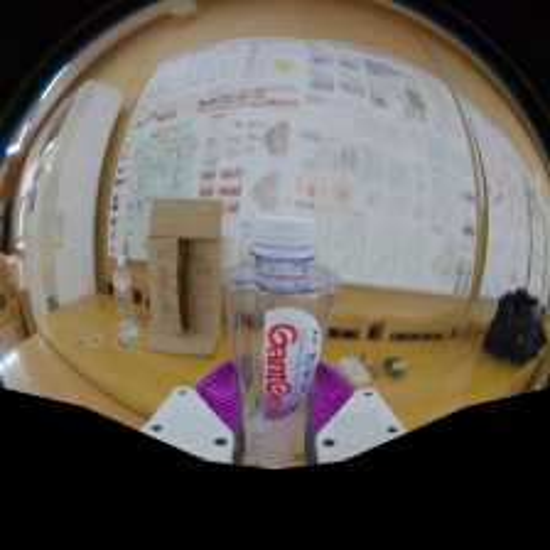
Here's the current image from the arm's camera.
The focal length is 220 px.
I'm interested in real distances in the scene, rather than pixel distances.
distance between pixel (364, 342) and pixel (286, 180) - 611 mm
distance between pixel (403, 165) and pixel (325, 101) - 374 mm
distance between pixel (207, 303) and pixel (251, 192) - 383 mm
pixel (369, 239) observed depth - 663 mm
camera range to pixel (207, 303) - 601 mm
